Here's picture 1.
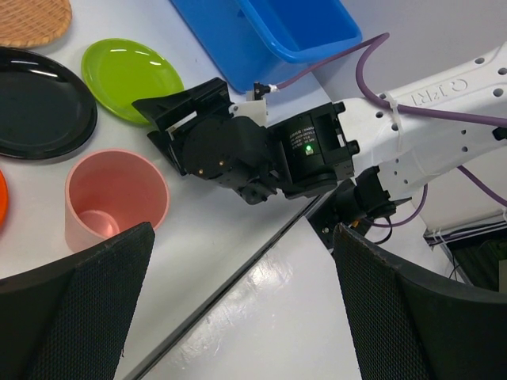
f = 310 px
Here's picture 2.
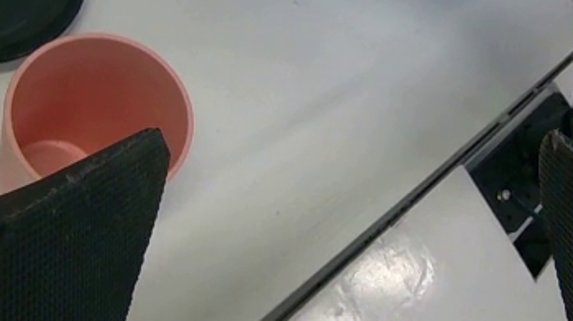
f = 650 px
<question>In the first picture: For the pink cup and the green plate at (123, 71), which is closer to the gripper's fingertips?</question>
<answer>The pink cup</answer>
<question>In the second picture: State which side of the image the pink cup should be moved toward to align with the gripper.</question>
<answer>Right</answer>
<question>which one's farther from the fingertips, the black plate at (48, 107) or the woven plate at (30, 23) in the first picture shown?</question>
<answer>The woven plate</answer>
